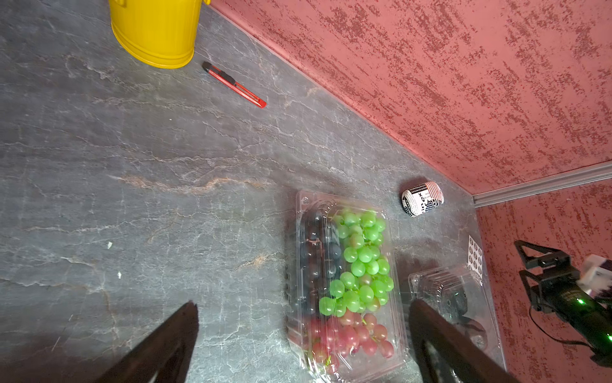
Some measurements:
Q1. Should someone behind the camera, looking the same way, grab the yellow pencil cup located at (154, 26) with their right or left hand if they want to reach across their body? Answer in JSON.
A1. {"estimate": "right"}

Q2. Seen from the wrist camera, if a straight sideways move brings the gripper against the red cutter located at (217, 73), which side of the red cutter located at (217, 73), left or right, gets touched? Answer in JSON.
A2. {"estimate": "right"}

